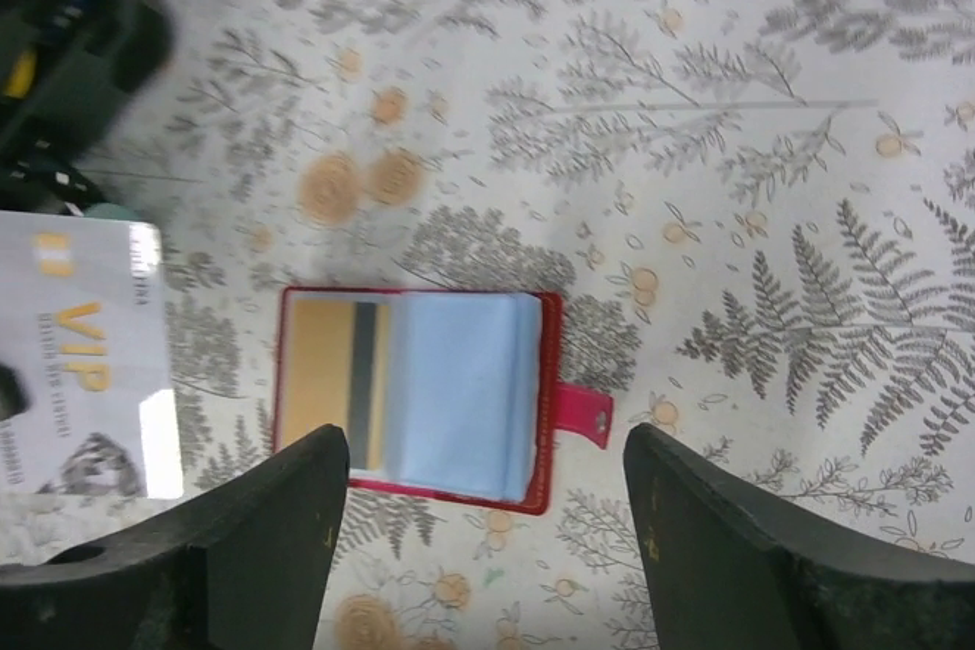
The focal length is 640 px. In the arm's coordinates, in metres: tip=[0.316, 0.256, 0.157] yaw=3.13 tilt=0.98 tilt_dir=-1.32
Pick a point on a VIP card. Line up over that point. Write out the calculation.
VIP card: pixel (50, 353)
Spot straight below the gripper: (611, 417)
Gap right in the picture ~ -0.119 m
Gap up in the picture ~ 0.023 m
Picture right, in the arm's axes = (cos(yaw), sin(yaw)) = (cos(3.13), sin(3.13)) = (-1.000, 0.012)
Picture up, in the arm's axes = (-sin(yaw), cos(yaw)) = (-0.012, -1.000)
Move = gap right * picture right + gap up * picture up = -0.119 * (-1.000, 0.012) + 0.023 * (-0.012, -1.000) = (0.119, -0.024) m
New position = tip + move = (0.316, 0.256) + (0.119, -0.024) = (0.435, 0.232) m
Distance to move = sqrt(0.119**2 + (-0.024)**2) = 0.121 m
Lined up before moving (within 0.02 m)? 0.121 >= 0.02, so no
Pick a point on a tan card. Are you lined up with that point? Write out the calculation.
Tan card: pixel (322, 375)
Spot straight below the gripper: (611, 417)
Gap right in the picture ~ -0.148 m
Gap up in the picture ~ 0.021 m
Picture right, in the arm's axes = (cos(yaw), sin(yaw)) = (cos(3.13), sin(3.13)) = (-1.000, 0.012)
Picture up, in the arm's axes = (-sin(yaw), cos(yaw)) = (-0.012, -1.000)
Move = gap right * picture right + gap up * picture up = -0.148 * (-1.000, 0.012) + 0.021 * (-0.012, -1.000) = (0.148, -0.023) m
New position = tip + move = (0.316, 0.256) + (0.148, -0.023) = (0.464, 0.233) m
Distance to move = sqrt(0.148**2 + (-0.023)**2) = 0.150 m
Lined up (within 0.02 m)? 0.150 >= 0.02, so no
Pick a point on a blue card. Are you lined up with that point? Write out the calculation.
Blue card: pixel (463, 390)
Spot straight below the gripper: (611, 417)
Gap right in the picture ~ -0.069 m
Gap up in the picture ~ 0.013 m
Picture right, in the arm's axes = (cos(yaw), sin(yaw)) = (cos(3.13), sin(3.13)) = (-1.000, 0.012)
Picture up, in the arm's axes = (-sin(yaw), cos(yaw)) = (-0.012, -1.000)
Move = gap right * picture right + gap up * picture up = -0.069 * (-1.000, 0.012) + 0.013 * (-0.012, -1.000) = (0.069, -0.014) m
New position = tip + move = (0.316, 0.256) + (0.069, -0.014) = (0.385, 0.242) m
Distance to move = sqrt(0.069**2 + (-0.014)**2) = 0.070 m
Lined up (within 0.02 m)? 0.070 >= 0.02, so no
